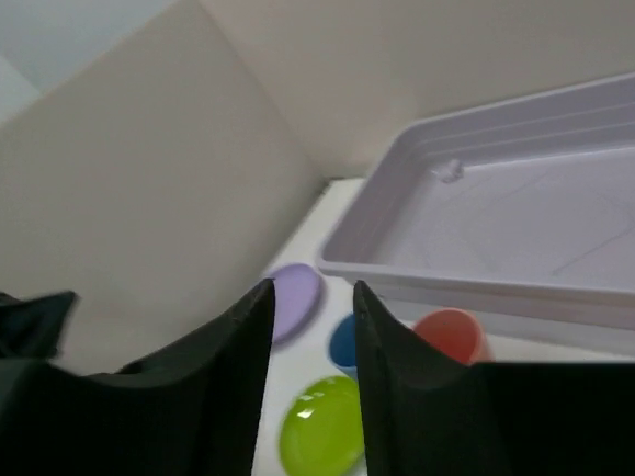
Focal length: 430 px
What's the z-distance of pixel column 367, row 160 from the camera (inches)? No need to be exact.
41 in, roughly.
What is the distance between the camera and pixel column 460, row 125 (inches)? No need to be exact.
I'd estimate 31 in.
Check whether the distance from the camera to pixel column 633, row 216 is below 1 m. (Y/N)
Y
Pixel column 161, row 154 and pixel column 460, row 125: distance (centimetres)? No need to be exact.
They're about 60 cm apart.
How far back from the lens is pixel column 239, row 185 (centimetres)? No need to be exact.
Depth: 103 cm.
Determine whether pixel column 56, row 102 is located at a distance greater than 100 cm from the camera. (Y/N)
N
